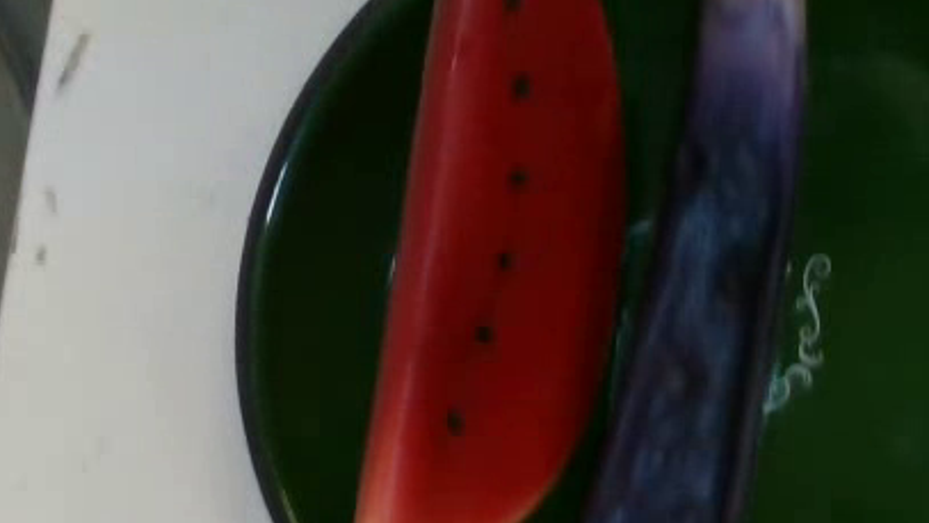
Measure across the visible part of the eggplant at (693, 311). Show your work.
Real span: about 3.1 cm
Endpoints: (643, 300), (774, 329)
Span in the image = sqrt((774 - 643)^2 + (329 - 300)^2) = 134 px
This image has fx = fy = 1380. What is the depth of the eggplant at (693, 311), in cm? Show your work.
Distance = focal length * real span / span in the image = 1380 * 3.1 / 134 = 31.9 cm
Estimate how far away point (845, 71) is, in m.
0.350
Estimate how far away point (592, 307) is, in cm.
33.4
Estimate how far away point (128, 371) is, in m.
0.389
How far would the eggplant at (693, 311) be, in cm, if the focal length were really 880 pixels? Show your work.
Distance = focal length * real span / span in the image = 880 * 3.1 / 134 = 20.4 cm
